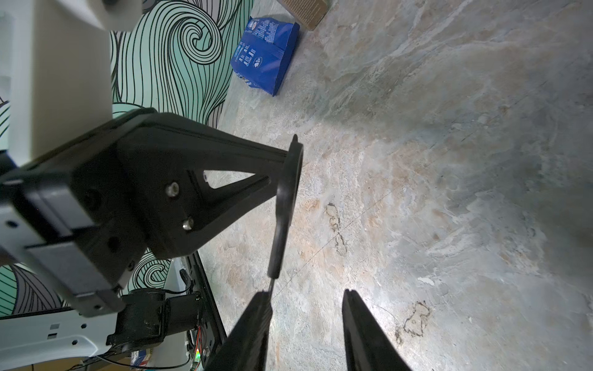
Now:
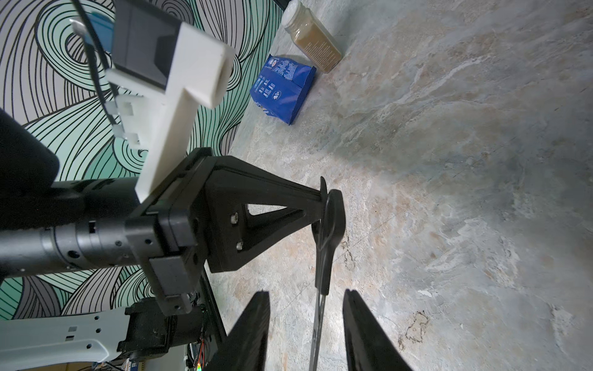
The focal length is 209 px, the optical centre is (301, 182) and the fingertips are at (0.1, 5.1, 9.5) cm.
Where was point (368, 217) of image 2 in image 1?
[361, 195]
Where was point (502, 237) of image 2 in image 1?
[524, 212]
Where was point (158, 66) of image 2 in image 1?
out of view
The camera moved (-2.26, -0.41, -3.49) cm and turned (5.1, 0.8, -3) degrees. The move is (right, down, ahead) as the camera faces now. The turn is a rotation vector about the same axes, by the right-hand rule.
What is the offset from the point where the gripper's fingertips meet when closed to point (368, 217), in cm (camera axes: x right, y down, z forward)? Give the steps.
Match in image 1: (361, 195)
Lens distortion: small
With the camera's turn undone = (361, 195) rotated by (-5.1, -0.8, 3) degrees = (357, 217)
Disparity in x = 357 − 368 = -11 px
Pixels from centre = 357 − 301 = 56 px
Depth = (focal length × move right − pixels from centre × move ahead) / disparity = (209 × (-2.26) − 56 × (-3.49)) / (-11) = (-472.34 − (-195.44)) / (-11) = -276.9 / (-11) = 25.2 cm
Right of the camera ≈ 8.1 cm
Down from the camera ≈ 3.9 cm
From the fingertips = (right, down, depth) − fingertips = (8.1, 3.9, 25.2) − (0.1, 5.1, 9.5) = (8.0, -1.2, 15.7) cm
Is that point where the fingertips would close? no
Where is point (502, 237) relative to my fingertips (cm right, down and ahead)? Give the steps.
Match in image 1: (524, 212)
Lens distortion: small
With the camera's turn undone = (524, 212) rotated by (-5.1, -0.8, 3) degrees = (520, 242)
Disparity in x = 520 − 502 = 18 px
Pixels from centre = 520 − 301 = 219 px
Depth = (focal length × move right − pixels from centre × move ahead) / disparity = (209 × (-2.26) − 219 × (-3.49)) / 18 = (-472.34 − (-764.31)) / 18 = 291.97 / 18 = 16.2 cm
Right of the camera ≈ 15.7 cm
Down from the camera ≈ 4.0 cm
From the fingertips = (right, down, depth) − fingertips = (15.7, 4.0, 16.2) − (0.1, 5.1, 9.5) = (15.6, -1.1, 6.7) cm
Is that point where the fingertips would close? no
